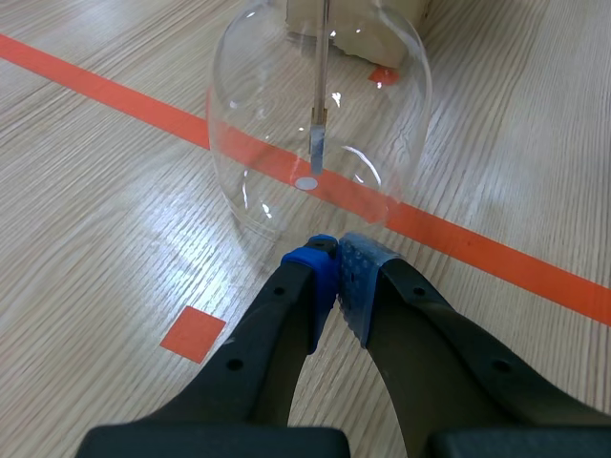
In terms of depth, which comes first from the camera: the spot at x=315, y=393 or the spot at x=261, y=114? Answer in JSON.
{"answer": "spot at x=315, y=393"}

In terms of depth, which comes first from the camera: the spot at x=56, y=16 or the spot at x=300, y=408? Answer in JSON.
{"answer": "spot at x=300, y=408"}

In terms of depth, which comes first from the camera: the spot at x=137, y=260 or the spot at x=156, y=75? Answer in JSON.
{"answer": "spot at x=137, y=260"}

